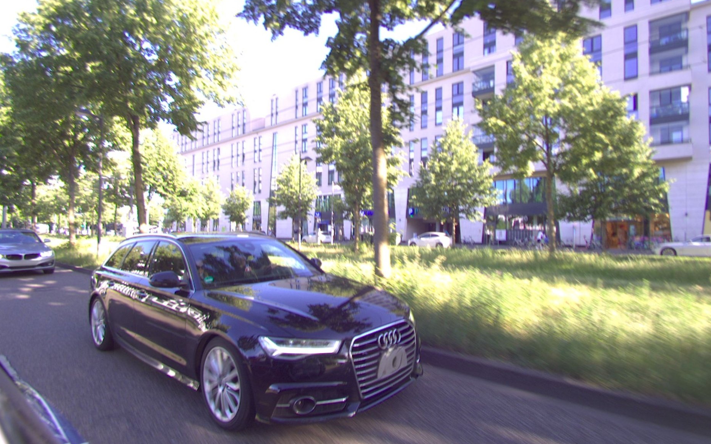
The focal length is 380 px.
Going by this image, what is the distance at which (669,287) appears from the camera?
9.37 meters

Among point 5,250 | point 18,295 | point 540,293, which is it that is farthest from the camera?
point 5,250

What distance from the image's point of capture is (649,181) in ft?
74.3

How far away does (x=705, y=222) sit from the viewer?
30.5m

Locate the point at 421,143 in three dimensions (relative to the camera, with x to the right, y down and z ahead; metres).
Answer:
(1.12, -1.30, 6.51)

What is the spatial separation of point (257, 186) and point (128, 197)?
25.3 metres

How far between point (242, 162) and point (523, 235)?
54164mm

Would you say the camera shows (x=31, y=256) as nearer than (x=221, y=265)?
No

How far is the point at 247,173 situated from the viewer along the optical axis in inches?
2861

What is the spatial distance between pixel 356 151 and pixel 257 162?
5390cm

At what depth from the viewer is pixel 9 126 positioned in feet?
54.8

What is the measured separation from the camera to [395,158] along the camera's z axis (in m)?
22.5

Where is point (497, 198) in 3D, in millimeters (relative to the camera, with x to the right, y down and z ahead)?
(11021, -1802, 29673)

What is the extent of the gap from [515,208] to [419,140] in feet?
122

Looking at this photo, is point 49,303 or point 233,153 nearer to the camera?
point 49,303

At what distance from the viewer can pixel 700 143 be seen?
3079 cm

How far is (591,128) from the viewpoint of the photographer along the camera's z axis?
13924mm

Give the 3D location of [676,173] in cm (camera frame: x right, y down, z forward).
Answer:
(2641, -390, 3175)

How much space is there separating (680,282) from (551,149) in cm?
611

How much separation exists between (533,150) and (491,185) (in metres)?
11.6

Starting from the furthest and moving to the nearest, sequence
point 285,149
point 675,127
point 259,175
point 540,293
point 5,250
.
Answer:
1. point 259,175
2. point 285,149
3. point 675,127
4. point 5,250
5. point 540,293

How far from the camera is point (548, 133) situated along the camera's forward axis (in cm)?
1477

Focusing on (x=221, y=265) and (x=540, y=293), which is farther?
(x=540, y=293)
